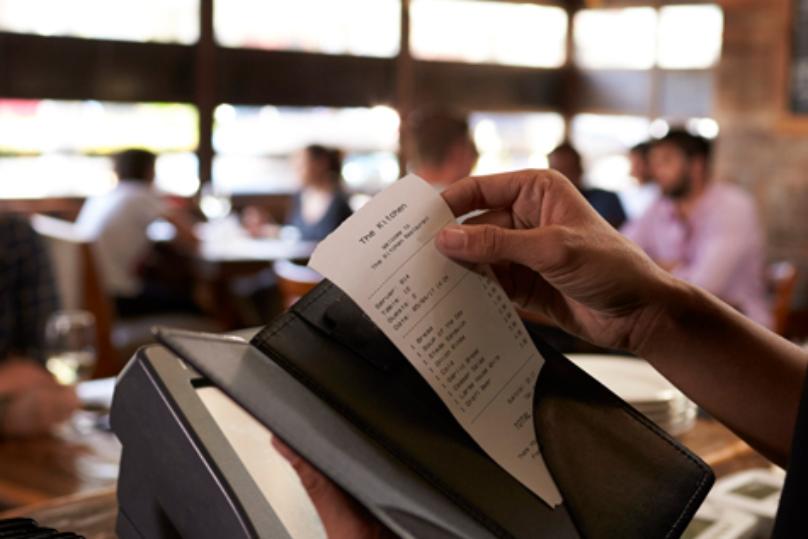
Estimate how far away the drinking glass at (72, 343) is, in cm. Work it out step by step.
Endpoints: (69, 309), (69, 385)
True span: about 14.4 cm
Span in pixels = 385 - 309 = 76 px
Focal length: about 990 px
Distance = focal length * true span / span in pixels = 990 * 14.4 / 76 = 187.6 cm
